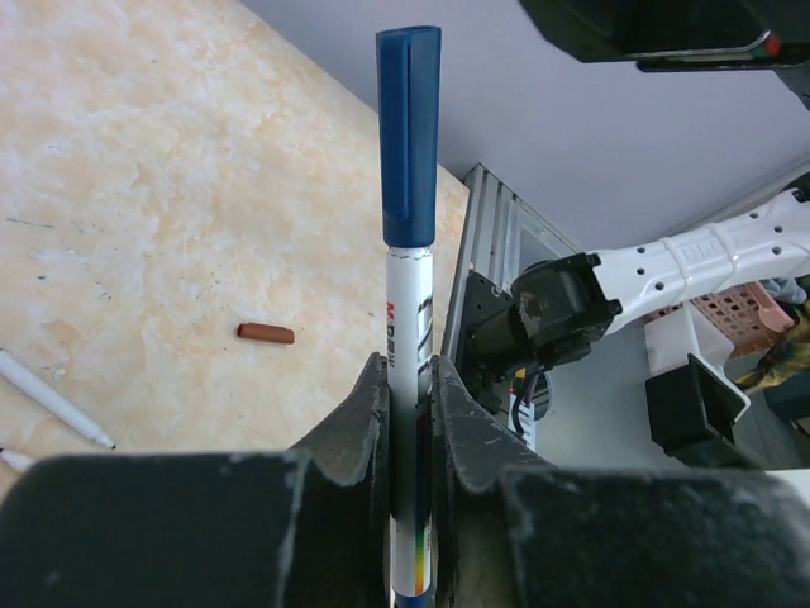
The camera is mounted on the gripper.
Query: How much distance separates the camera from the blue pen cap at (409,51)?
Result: Around 3.2in.
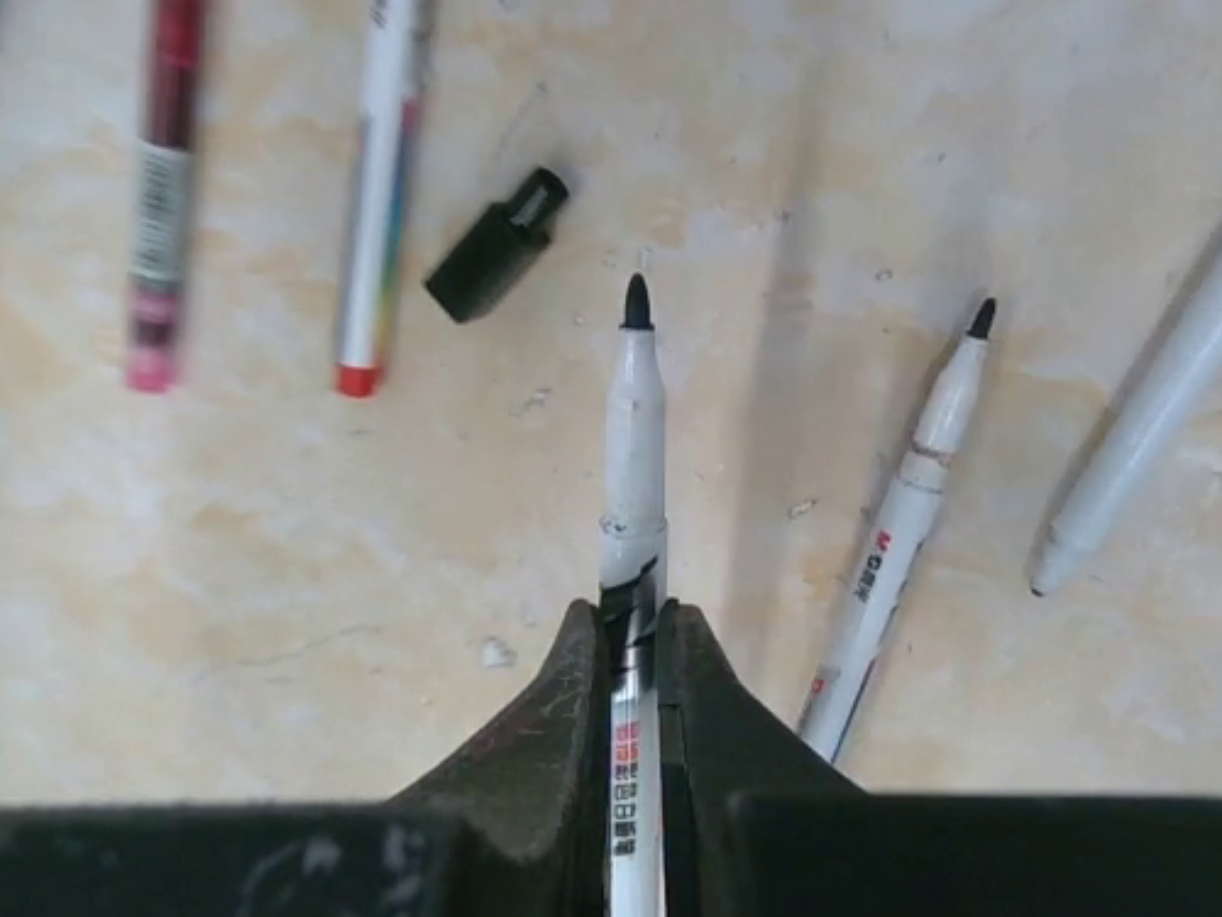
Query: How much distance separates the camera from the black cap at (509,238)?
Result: Around 7.3in.
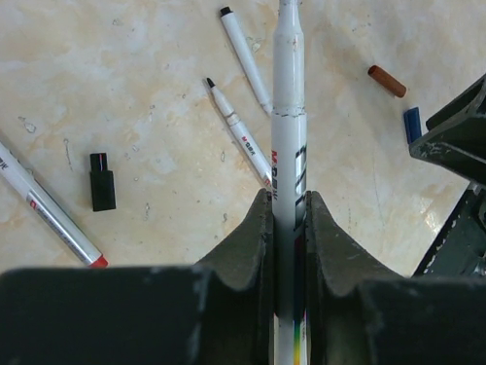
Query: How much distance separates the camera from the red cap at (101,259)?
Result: Around 8.6in.
